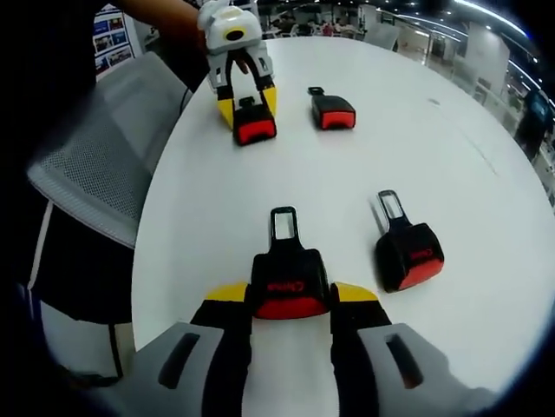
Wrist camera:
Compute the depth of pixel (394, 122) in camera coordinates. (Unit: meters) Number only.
0.250

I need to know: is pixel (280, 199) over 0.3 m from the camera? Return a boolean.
false

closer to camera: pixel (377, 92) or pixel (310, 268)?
pixel (310, 268)

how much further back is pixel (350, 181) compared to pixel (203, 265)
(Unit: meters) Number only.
0.039

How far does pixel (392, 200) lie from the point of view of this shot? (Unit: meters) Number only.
0.164

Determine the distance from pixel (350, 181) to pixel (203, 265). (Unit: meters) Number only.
0.167

